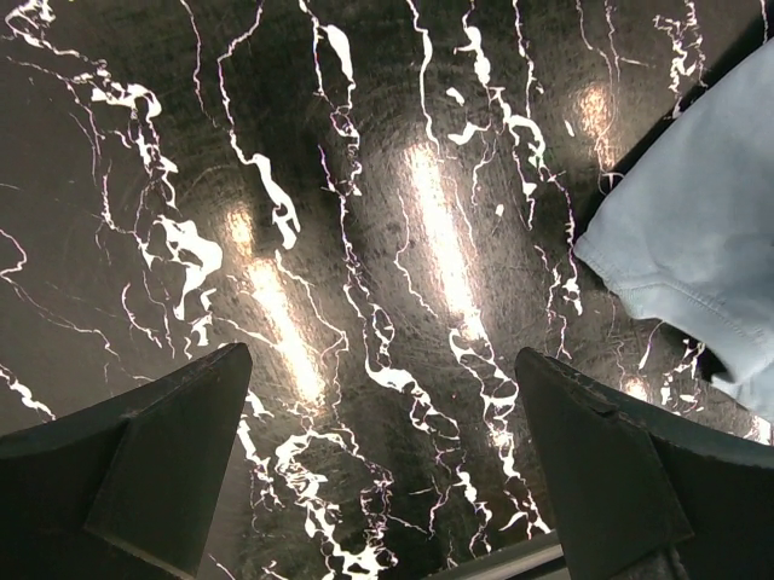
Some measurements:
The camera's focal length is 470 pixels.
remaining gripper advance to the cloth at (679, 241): 0.126 m
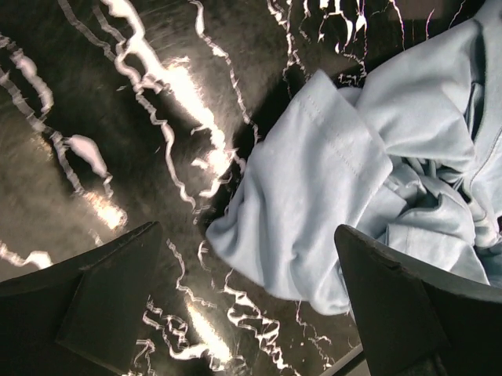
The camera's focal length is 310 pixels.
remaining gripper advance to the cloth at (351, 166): 0.062 m
